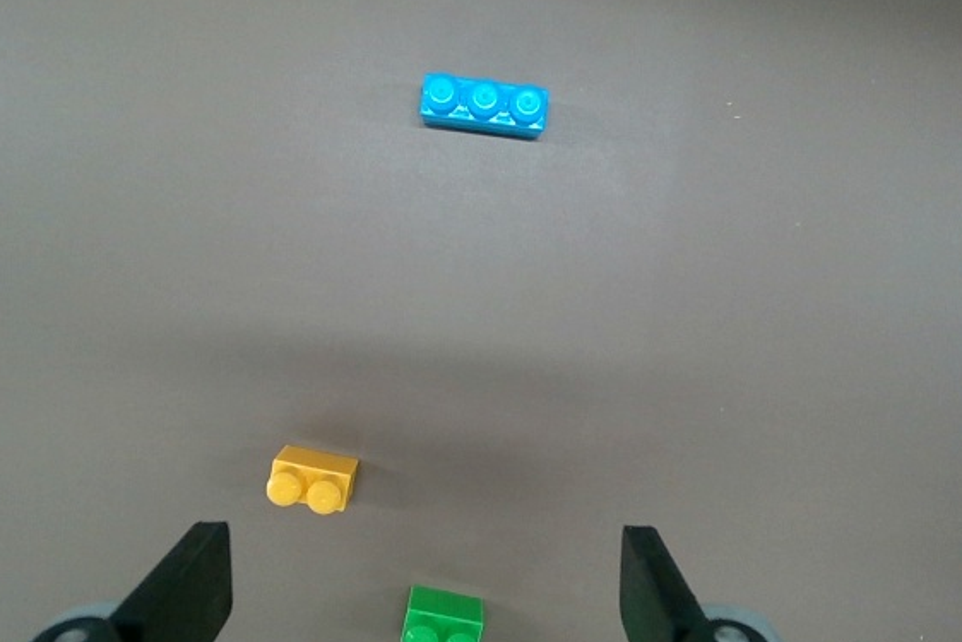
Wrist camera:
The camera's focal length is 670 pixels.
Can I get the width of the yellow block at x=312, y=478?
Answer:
around 6.2 centimetres
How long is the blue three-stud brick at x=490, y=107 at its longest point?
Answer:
around 9.3 centimetres
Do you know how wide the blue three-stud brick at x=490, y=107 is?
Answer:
around 3.9 centimetres
